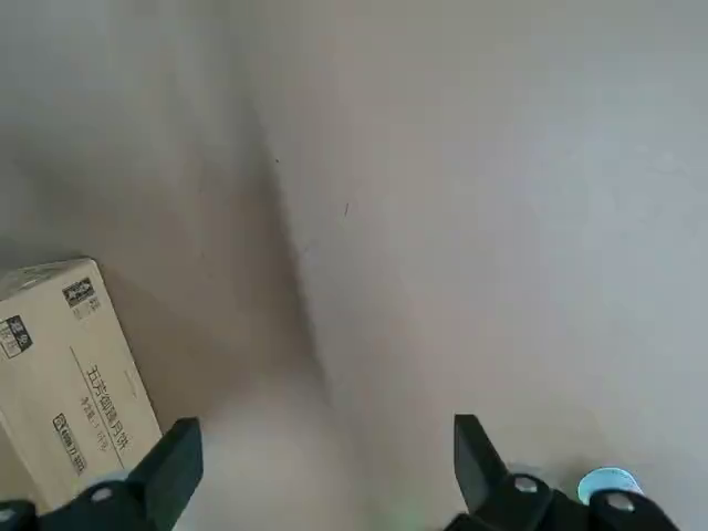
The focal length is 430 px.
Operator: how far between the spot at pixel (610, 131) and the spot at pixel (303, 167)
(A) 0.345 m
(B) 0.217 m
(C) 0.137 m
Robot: (A)
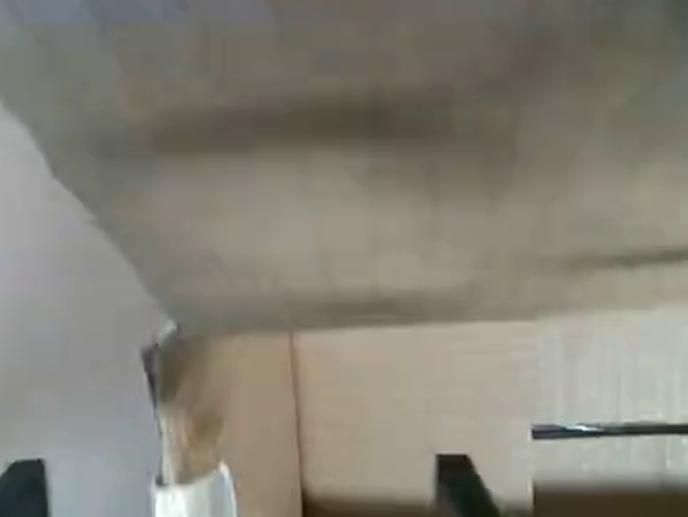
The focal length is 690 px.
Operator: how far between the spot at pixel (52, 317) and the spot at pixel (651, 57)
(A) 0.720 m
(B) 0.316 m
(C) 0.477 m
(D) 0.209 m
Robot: (B)
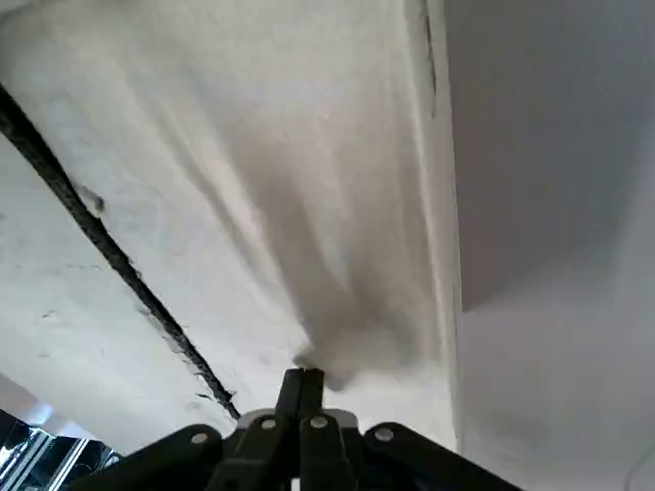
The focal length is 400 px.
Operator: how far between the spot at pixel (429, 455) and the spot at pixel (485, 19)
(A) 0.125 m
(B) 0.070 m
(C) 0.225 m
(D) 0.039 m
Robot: (C)
